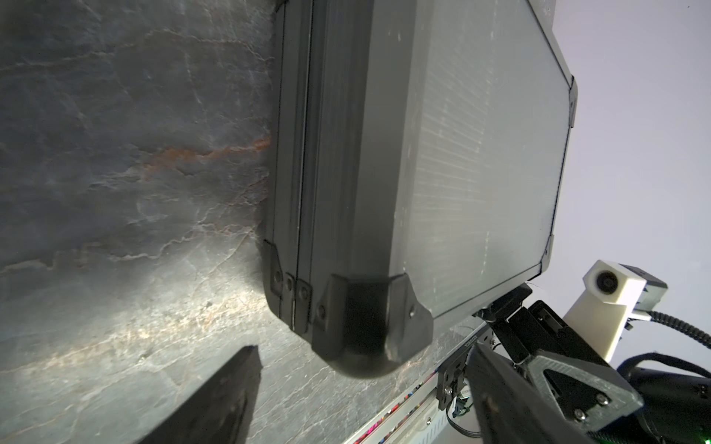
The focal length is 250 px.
gripper pushed 10 centimeters where it points... still short of the case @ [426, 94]?
no
According to the camera on the gripper, do we move up or down to point at the case?
up
How far to the side of the end effector does the case lie?
2.7 centimeters to the right
